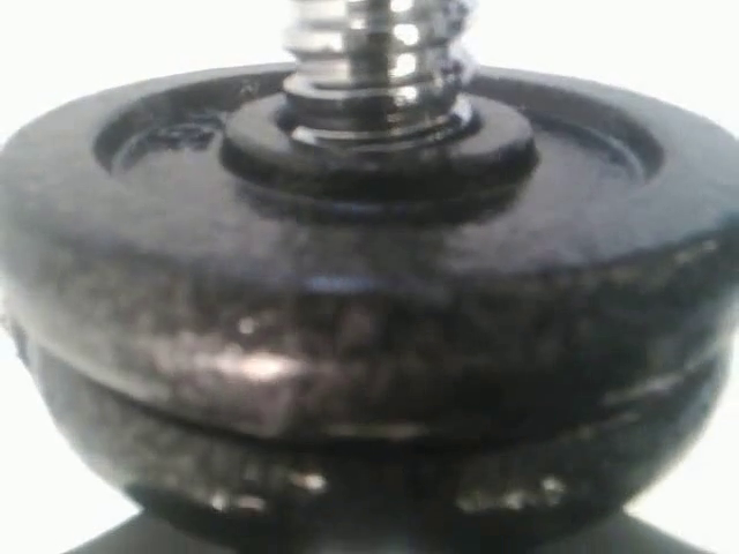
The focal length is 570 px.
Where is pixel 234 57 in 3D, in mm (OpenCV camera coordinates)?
(-69, -102, 300)

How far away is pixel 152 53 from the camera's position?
11.96 inches

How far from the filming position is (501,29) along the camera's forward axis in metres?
0.285

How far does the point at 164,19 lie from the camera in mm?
306

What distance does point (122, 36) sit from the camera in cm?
30.6

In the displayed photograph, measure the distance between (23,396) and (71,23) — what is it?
19.5cm

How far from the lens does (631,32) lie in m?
0.281

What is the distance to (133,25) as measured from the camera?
307 millimetres

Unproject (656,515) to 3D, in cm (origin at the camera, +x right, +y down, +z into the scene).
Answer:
(11.7, 10.7, 23.3)

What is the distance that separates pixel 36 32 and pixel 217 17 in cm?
10.0

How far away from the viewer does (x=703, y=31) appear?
0.277m

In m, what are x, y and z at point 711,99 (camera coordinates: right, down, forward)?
(0.163, -0.072, 0.271)

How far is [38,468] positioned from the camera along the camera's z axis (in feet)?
0.863

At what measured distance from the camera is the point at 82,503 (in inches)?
10.13
